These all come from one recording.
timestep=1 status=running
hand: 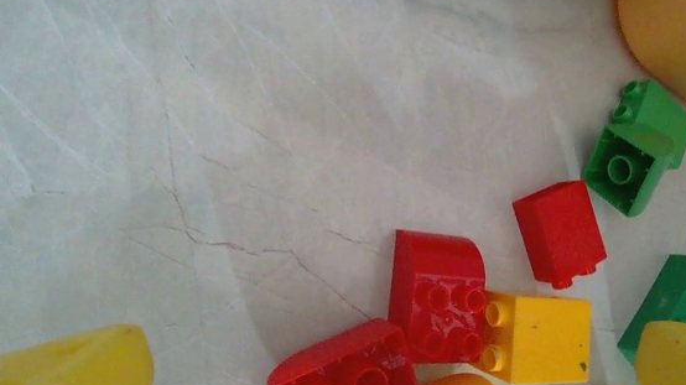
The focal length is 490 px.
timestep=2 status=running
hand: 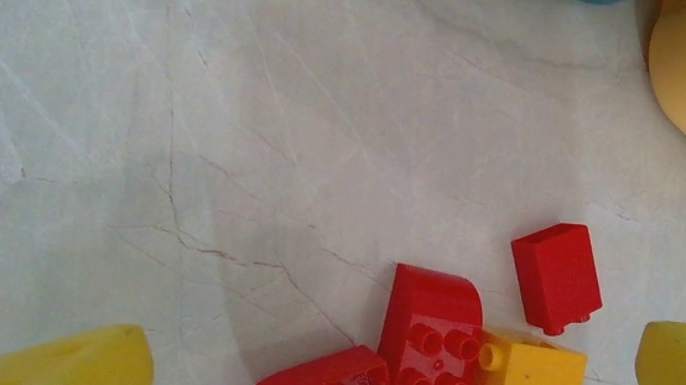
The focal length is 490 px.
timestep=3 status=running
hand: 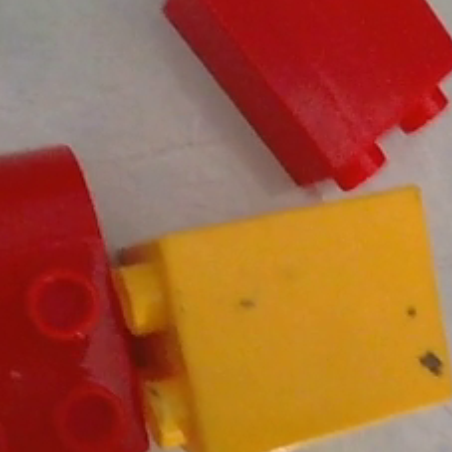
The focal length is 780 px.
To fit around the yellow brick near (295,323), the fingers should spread 4.2 centimetres.
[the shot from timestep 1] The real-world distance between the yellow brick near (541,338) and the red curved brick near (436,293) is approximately 4.4 centimetres.
